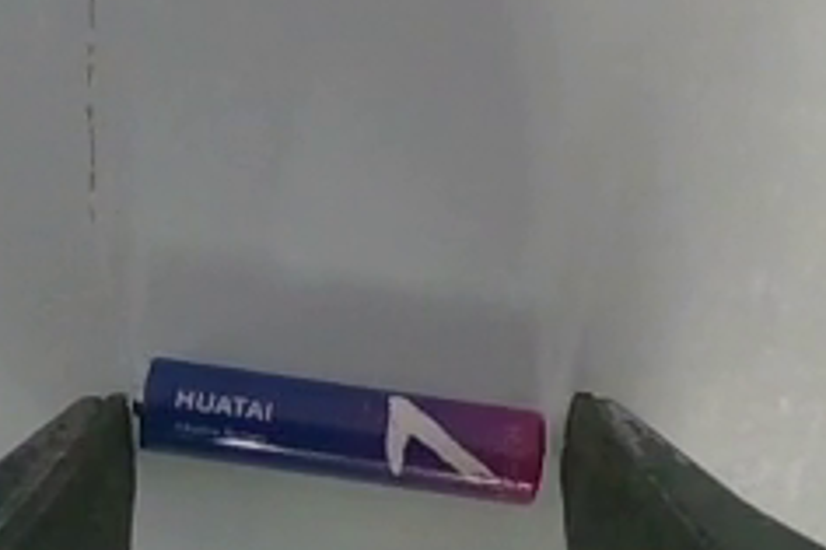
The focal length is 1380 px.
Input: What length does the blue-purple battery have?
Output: 4.4 cm
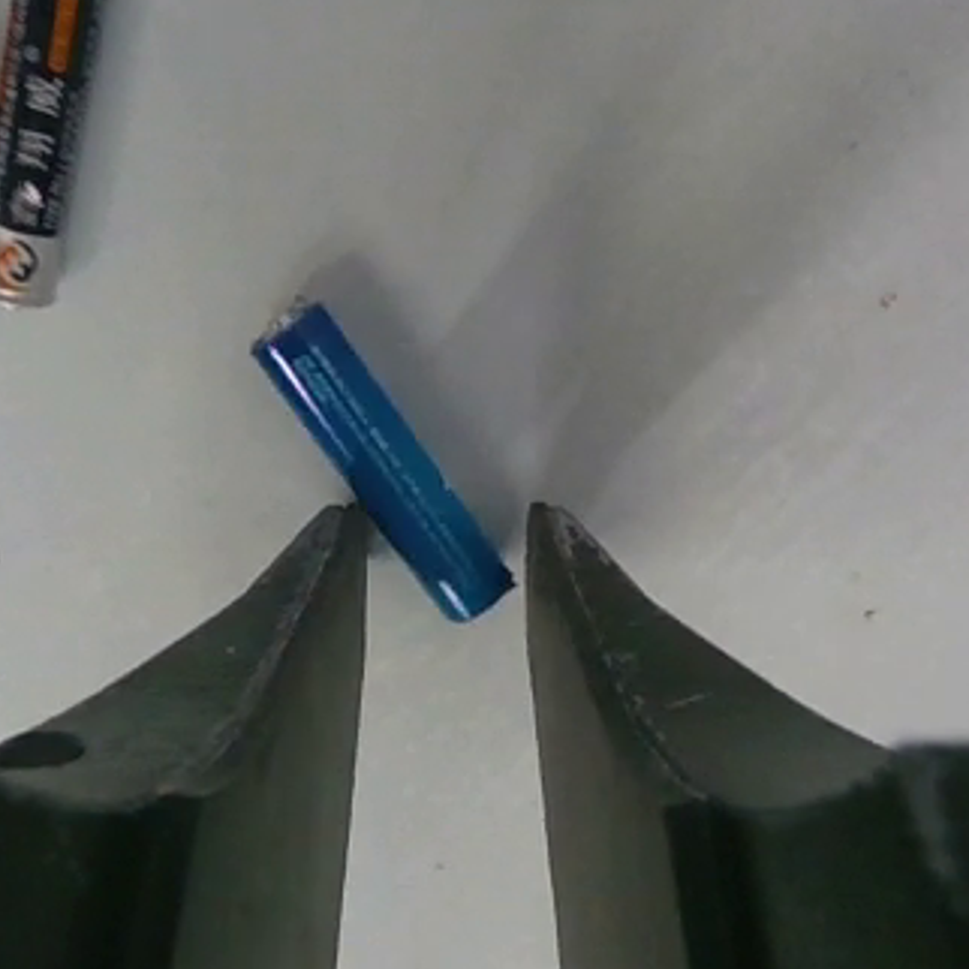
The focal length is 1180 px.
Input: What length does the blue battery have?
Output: 4.5 cm
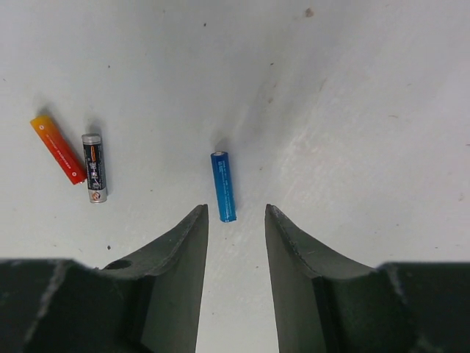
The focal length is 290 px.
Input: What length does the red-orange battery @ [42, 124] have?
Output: 4.3 cm
